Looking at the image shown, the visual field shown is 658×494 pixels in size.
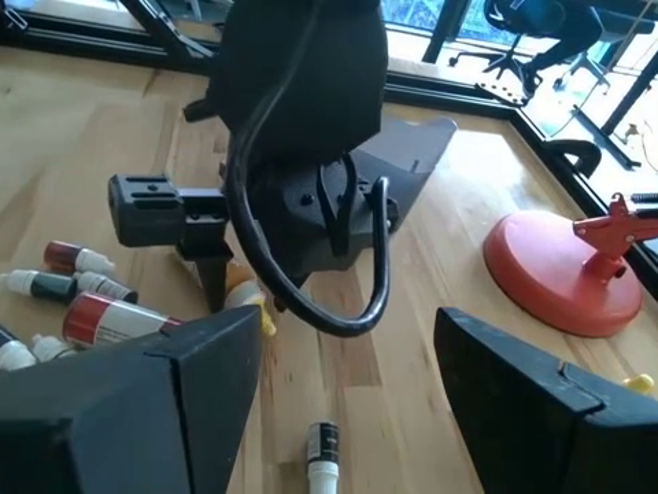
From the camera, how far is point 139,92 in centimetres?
52.3

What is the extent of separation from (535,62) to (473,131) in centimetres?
269.8

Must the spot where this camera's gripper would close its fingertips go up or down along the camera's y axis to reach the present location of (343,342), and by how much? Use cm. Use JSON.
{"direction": "down", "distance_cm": 5.3}

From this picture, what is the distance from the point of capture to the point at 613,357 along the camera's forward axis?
1.288 feet

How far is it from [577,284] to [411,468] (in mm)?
237

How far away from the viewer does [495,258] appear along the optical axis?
43.1 cm

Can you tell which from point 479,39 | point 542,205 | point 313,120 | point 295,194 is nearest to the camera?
point 313,120

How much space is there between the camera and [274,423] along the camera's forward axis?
0.279 m

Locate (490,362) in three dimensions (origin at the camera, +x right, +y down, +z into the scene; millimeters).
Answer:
(29, 21, 81)

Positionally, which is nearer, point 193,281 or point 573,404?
point 573,404

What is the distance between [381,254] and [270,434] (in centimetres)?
14.1

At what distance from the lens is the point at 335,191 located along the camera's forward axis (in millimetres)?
223

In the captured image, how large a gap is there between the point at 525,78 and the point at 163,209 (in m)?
3.314

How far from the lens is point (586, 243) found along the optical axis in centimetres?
45.2

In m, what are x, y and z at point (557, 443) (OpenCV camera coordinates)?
(0.032, 0.028, 0.064)

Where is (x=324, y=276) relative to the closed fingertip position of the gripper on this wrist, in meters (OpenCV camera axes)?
(-0.011, 0.006, 0.269)

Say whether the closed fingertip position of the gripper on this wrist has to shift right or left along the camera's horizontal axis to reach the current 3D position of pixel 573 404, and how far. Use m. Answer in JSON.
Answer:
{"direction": "right", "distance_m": 0.027}

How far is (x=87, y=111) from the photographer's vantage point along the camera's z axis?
1.543 feet

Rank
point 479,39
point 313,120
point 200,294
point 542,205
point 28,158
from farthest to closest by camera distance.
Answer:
1. point 479,39
2. point 542,205
3. point 28,158
4. point 200,294
5. point 313,120

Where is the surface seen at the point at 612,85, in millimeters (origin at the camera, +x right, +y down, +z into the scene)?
(2051, -1170, 3288)

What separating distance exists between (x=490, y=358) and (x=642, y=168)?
327.0cm

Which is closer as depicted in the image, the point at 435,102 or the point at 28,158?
the point at 28,158

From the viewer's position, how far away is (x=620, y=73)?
10.888 feet

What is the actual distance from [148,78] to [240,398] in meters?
0.564

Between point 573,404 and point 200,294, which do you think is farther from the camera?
point 200,294

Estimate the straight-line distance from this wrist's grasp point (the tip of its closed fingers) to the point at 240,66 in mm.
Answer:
105

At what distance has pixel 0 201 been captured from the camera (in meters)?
0.353
